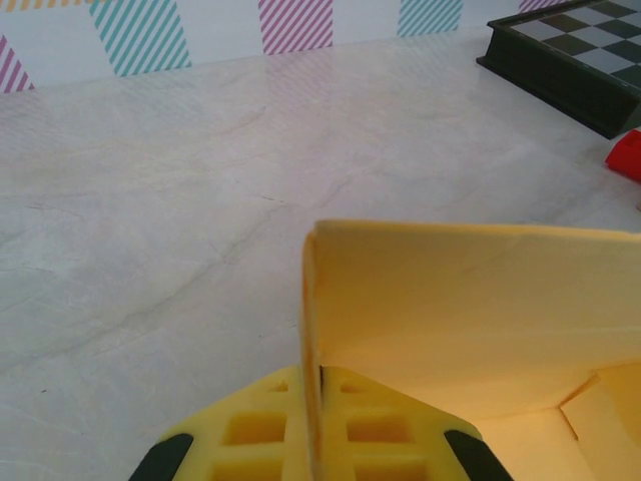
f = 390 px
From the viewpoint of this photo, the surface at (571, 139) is 36.1cm away.
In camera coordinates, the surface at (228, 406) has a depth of 7.1cm.
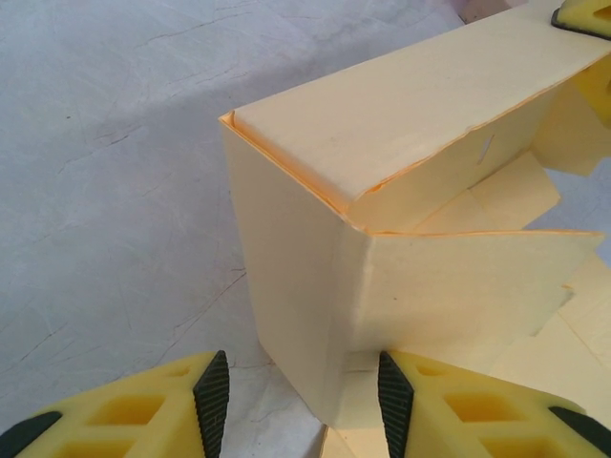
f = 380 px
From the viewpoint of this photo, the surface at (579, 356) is 19.0cm away.
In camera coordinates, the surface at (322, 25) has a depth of 23.5cm.
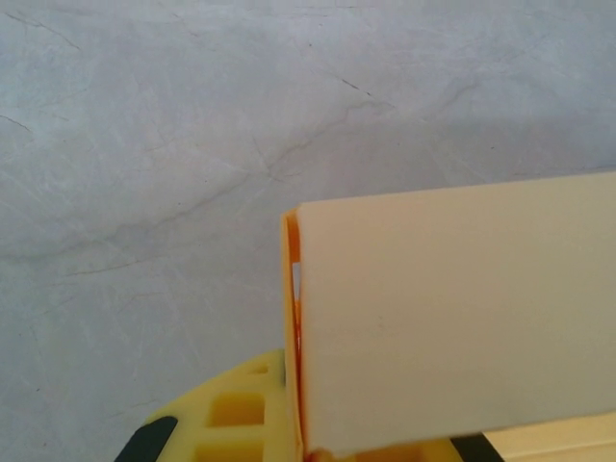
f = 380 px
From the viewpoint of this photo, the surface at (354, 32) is 21.3cm away.
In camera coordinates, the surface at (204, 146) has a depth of 18.2cm.
